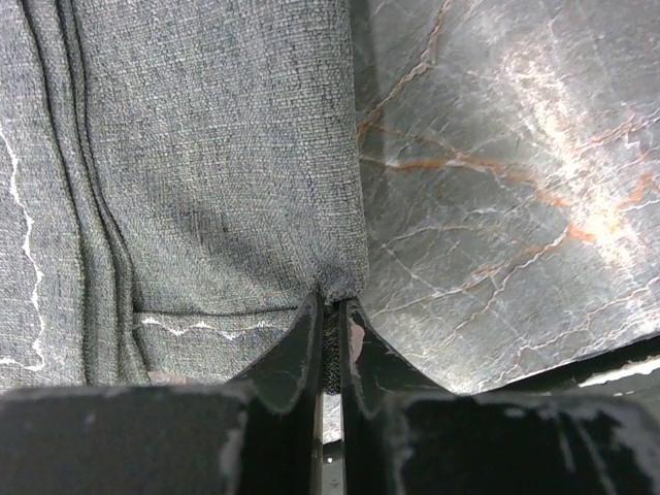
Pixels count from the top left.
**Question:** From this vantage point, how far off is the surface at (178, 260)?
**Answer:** 158 millimeters

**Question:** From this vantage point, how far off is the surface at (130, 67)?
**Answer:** 137 millimeters

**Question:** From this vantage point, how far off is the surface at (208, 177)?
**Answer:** 145 millimeters

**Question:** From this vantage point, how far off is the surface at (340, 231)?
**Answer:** 138 millimeters

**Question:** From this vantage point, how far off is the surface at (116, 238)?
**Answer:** 159 millimeters

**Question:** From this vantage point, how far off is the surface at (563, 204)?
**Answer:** 127 millimeters

